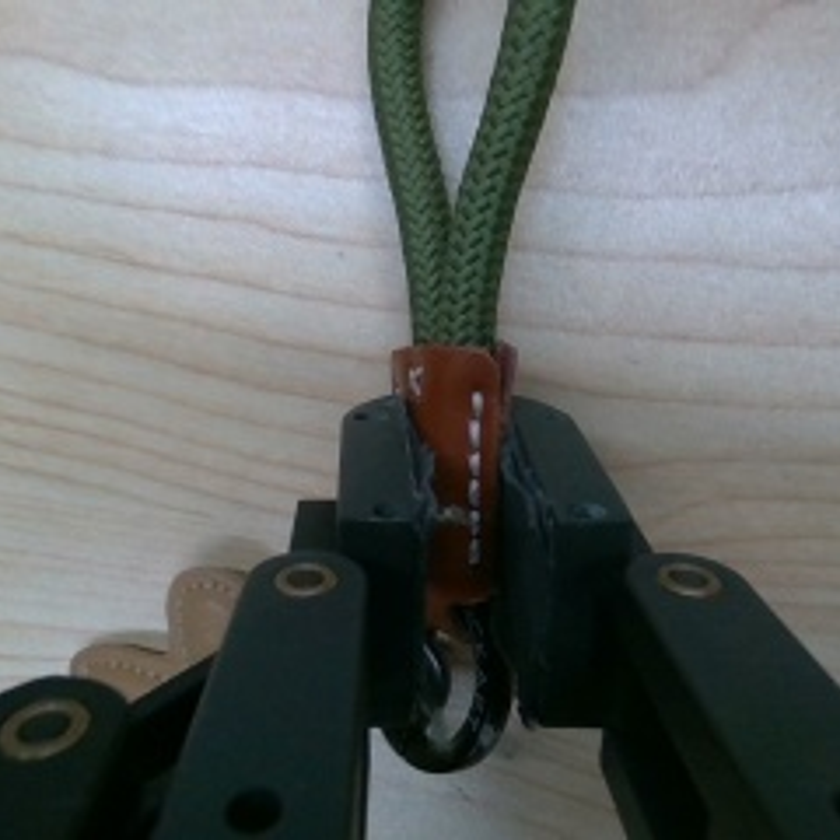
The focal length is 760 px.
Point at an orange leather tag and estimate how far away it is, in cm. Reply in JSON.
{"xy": [449, 379], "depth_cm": 8.7}
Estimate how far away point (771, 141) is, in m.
0.104
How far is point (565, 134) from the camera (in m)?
0.109
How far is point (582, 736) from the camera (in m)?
0.115
